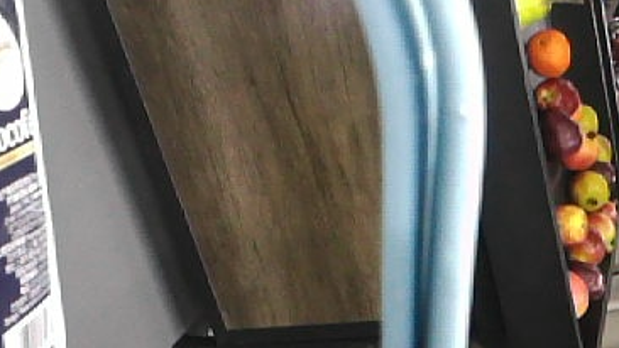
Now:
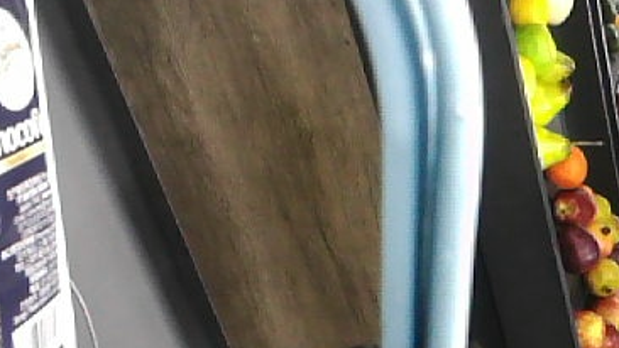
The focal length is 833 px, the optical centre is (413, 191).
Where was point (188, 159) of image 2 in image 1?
[152, 21]
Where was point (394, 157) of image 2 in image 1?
moved
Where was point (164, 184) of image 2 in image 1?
[127, 52]
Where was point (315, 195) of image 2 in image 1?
[282, 54]
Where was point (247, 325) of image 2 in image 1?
[211, 211]
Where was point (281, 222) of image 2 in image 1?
[247, 88]
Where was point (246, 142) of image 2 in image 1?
out of view
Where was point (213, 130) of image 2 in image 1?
out of view
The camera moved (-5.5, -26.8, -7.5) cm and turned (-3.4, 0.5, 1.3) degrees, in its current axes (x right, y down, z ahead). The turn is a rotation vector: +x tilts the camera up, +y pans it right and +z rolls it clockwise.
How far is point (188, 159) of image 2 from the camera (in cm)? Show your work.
Match in image 1: (152, 21)
Lens distortion: small
Corrected for the turn = (152, 21) rotated by (3.4, -0.5, -1.3) degrees = (136, -26)
Parallax in y = -26 - 159 = -185 px
Pixels from centre = -26 - 191 = -217 px
Depth = (focal length × move down - pixels from centre × move ahead) / parallax = (833 × (-26.8) - (-217) × (-7.5)) / (-185) = (-22324.4 - 1627.5) / (-185) = -23951.9 / (-185) = 129.5 cm
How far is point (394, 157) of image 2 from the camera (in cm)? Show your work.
Match in image 1: it moved, so can't triangulate
Depth ≈ 8.7 cm
